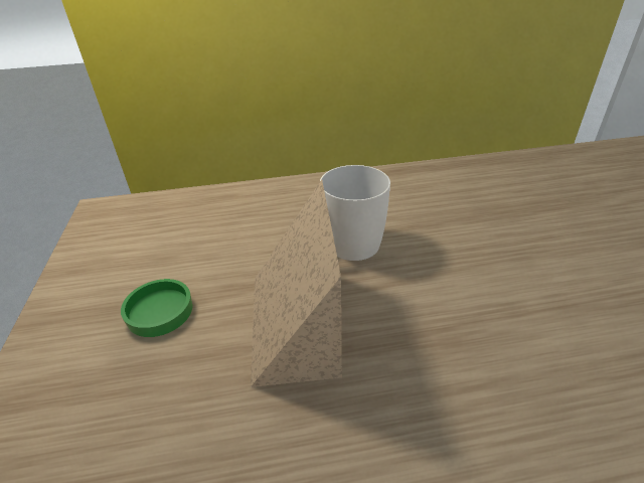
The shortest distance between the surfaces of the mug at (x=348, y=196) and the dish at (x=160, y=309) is 4.8 inches.
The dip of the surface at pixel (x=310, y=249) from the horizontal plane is 56°.
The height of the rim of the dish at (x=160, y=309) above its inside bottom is 0.4 inches.
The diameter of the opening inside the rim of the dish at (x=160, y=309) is 2.2 inches.
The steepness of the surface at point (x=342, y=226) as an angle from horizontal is 87°.
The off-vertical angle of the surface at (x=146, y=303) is 89°.
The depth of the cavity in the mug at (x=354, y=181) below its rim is 2.9 inches.
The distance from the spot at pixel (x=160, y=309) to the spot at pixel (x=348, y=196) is 9.1 inches.
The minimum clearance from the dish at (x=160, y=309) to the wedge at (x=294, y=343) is 2.3 inches.
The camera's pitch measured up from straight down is 52°.
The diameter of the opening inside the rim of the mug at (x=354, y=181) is 2.7 inches.
